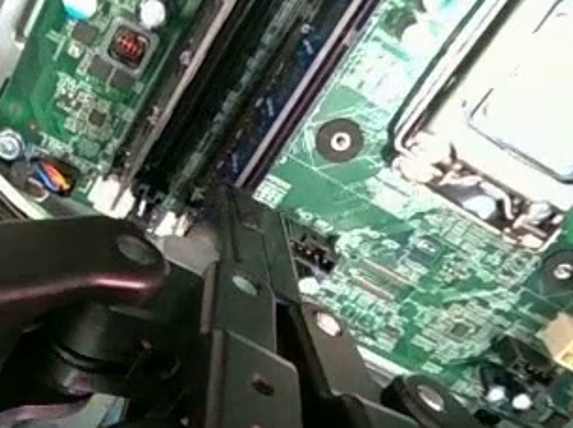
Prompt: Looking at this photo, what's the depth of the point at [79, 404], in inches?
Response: About 4.3 in.

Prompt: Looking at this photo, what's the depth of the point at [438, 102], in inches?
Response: About 7.5 in.

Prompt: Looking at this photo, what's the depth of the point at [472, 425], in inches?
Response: About 4.9 in.

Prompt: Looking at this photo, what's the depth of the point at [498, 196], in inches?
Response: About 8.0 in.

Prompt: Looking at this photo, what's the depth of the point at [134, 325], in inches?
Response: About 4.3 in.

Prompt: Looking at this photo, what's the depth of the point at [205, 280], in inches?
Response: About 4.8 in.

